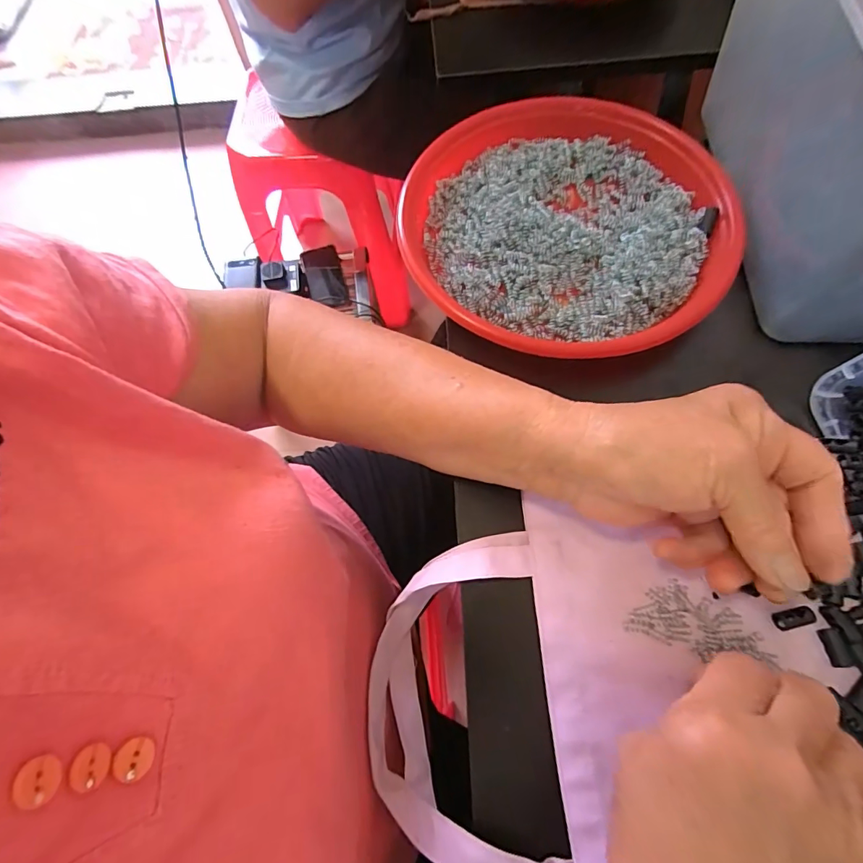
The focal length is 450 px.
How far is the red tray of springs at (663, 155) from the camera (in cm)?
33.3
